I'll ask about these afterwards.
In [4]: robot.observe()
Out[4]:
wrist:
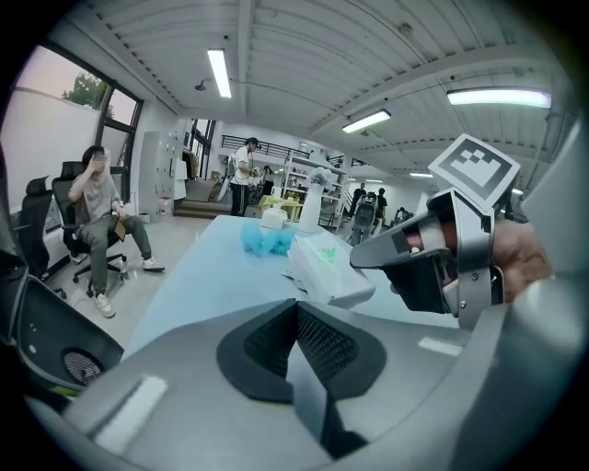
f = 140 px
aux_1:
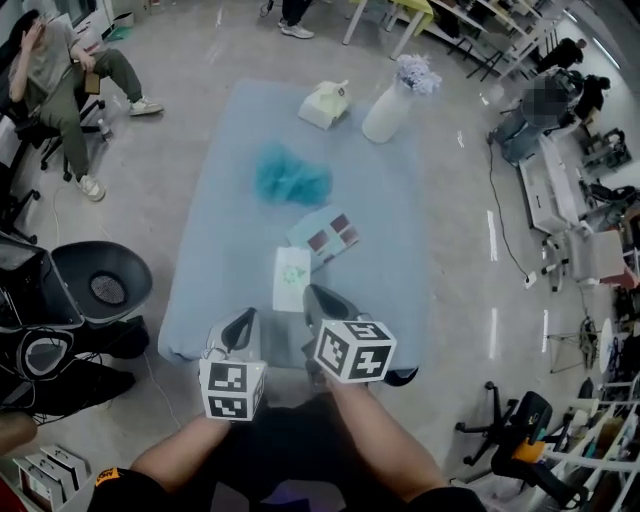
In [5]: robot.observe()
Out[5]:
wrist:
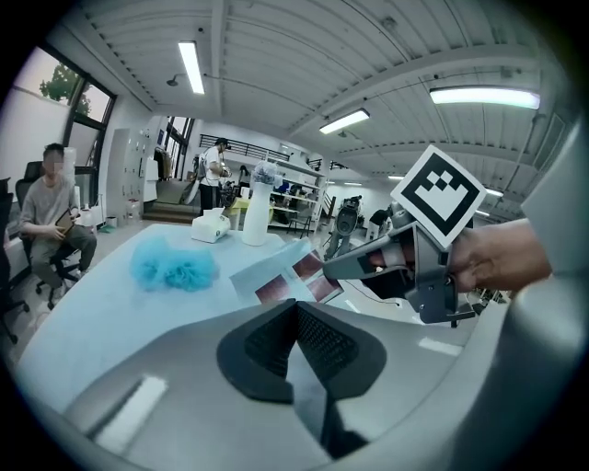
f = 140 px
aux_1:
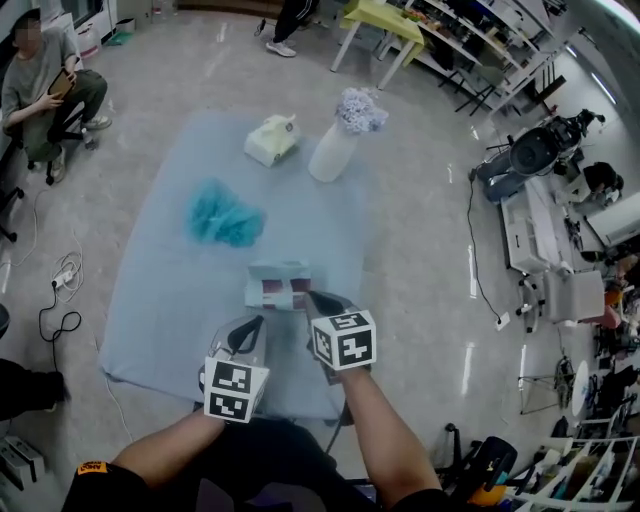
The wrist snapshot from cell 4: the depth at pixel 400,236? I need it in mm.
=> approx. 110 millimeters
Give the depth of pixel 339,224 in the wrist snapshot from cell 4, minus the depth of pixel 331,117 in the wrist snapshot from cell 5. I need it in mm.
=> 2057 millimeters
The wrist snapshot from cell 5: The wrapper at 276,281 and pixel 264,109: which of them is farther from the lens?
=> pixel 264,109
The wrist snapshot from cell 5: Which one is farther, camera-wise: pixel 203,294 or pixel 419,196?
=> pixel 203,294
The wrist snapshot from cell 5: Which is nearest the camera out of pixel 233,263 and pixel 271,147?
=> pixel 233,263
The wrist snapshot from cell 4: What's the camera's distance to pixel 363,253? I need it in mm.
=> approx. 145 millimeters
